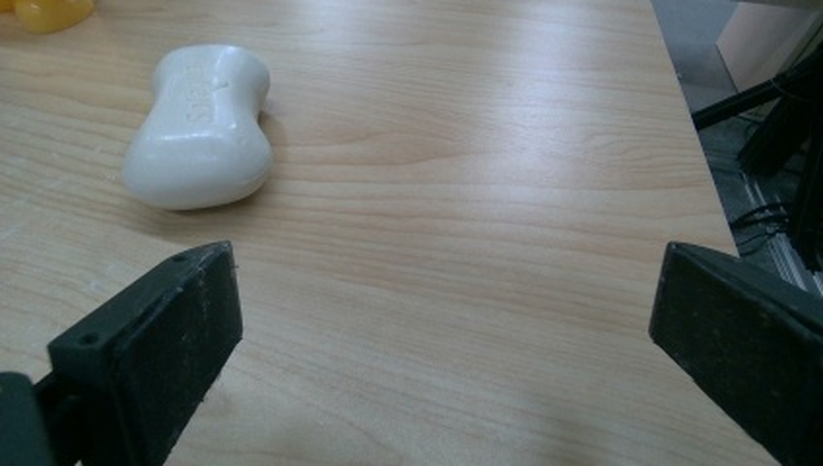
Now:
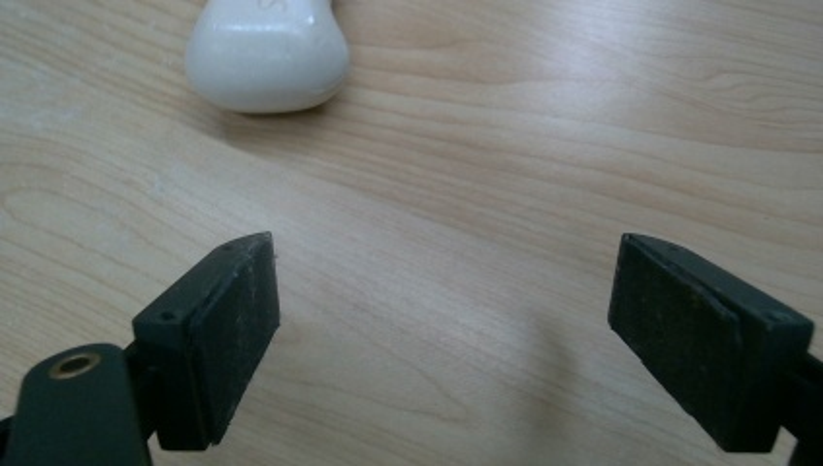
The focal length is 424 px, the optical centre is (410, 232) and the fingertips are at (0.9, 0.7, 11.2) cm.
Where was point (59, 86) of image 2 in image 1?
[4, 208]
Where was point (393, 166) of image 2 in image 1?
[318, 240]
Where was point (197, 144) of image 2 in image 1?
[134, 243]
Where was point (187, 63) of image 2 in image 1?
[124, 172]
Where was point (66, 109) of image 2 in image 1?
[9, 227]
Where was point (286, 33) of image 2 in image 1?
[211, 138]
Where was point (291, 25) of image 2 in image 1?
[216, 131]
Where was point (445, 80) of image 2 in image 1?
[362, 166]
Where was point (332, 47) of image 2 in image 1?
[254, 145]
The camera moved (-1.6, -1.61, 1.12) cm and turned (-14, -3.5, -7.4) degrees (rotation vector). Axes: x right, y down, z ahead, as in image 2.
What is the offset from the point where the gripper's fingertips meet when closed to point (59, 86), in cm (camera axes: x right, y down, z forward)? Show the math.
Match in image 1: (4, 208)
Lens distortion: small
Corrected for the turn = (4, 208) rotated by (14, 3.5, 7.4) degrees = (42, 53)
Shift in y = 53 - 86 = -33 px
Pixels from centre = 53 - 232 = -179 px
Depth = (focal length · move down - pixels from centre · move ahead) / shift = (424 · (-1.61) - (-179) · 1.12) / (-33) = (-682.64 - (-200.48)) / (-33) = -482.16 / (-33) = 14.6 cm
Right of the camera ≈ -12.3 cm
Down from the camera ≈ -5.1 cm
Offset = (right, down, depth) - fingertips = (-12.3, -5.1, 14.6) - (0.9, 0.7, 11.2) = (-13.2, -5.8, 3.4) cm
Between the fingers? no
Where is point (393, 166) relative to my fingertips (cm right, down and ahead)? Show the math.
Match in image 1: (318, 240)
Lens distortion: small
Corrected for the turn = (318, 240) rotated by (14, 3.5, 7.4) degrees = (349, 125)
Shift in x = 349 - 393 = -44 px
Pixels from centre = 349 - 410 = -61 px
Depth = (focal length · move right - pixels from centre · move ahead) / shift = (424 · (-1.6) - (-61) · 1.12) / (-44) = (-678.4 - (-68.32)) / (-44) = -610.08 / (-44) = 13.9 cm
Right of the camera = (x - centre x) · depth / focal length = (393 - 410) · 13.9 / 424 = -0.6 cm
Down from the camera = (y - centre y) · depth / focal length = (166 - 232) · 13.9 / 424 = -2.2 cm
Offset = (right, down, depth) - fingertips = (-0.6, -2.2, 13.9) - (0.9, 0.7, 11.2) = (-1.5, -2.9, 2.7) cm
Between the fingers? no
